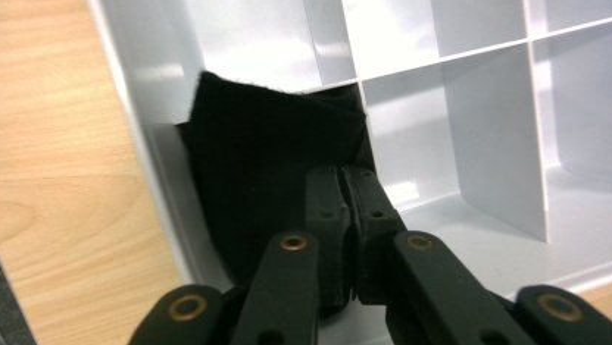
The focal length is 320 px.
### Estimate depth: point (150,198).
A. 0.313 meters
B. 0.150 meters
B

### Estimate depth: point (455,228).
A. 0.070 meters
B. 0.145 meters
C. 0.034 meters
B

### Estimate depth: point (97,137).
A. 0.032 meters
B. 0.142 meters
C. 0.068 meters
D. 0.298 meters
B

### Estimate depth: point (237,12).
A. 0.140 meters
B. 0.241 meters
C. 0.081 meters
A

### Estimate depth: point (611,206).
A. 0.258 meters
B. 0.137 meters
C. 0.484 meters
B

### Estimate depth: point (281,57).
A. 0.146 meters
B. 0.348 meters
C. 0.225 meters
A

